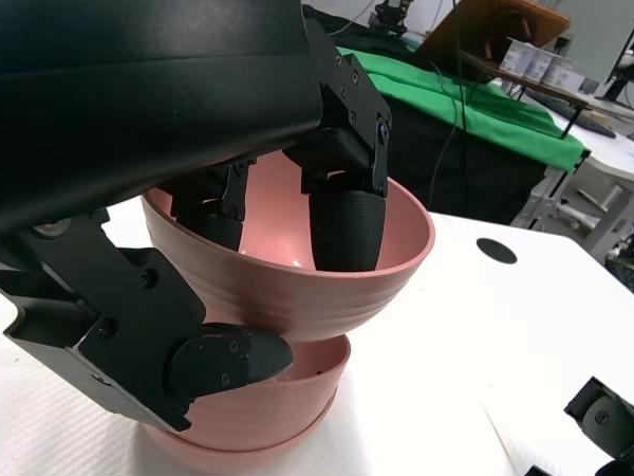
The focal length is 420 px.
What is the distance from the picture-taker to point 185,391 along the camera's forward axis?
97 millimetres

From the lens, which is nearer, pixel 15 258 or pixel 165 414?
pixel 15 258

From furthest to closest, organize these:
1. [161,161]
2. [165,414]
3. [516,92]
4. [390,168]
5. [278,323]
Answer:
[516,92] > [390,168] > [278,323] > [165,414] > [161,161]

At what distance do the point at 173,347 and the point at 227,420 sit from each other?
0.098m

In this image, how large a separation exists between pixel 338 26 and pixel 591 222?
2437 millimetres

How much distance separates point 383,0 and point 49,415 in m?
1.213

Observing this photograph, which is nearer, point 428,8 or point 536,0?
point 536,0

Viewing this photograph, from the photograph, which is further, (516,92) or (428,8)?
(428,8)

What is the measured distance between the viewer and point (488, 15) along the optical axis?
3.093 feet

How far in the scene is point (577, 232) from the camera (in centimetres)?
267.8

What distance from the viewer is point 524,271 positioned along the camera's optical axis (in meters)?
0.537

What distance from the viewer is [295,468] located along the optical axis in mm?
251

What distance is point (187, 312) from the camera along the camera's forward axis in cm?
10.2

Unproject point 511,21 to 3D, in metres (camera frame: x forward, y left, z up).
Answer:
(0.922, -0.440, 0.489)

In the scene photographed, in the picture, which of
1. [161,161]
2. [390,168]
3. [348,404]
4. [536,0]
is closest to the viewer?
[161,161]

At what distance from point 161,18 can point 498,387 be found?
372 mm

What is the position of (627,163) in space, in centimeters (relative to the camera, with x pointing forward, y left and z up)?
(107.5, -82.4, 19.8)

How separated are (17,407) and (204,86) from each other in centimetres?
26.0

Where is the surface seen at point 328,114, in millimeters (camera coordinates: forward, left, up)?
(116, -3, 34)

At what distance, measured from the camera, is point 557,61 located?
0.878 m

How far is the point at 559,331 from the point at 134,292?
0.474 metres

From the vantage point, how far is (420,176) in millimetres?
890

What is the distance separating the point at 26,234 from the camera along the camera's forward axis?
6.9cm
